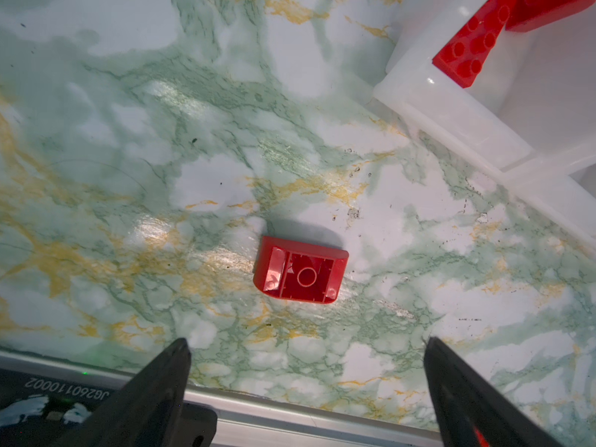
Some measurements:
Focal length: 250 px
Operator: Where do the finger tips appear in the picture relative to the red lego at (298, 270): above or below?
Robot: below
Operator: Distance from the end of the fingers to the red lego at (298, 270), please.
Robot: 70 mm
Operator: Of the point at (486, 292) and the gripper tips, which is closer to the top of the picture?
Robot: the point at (486, 292)
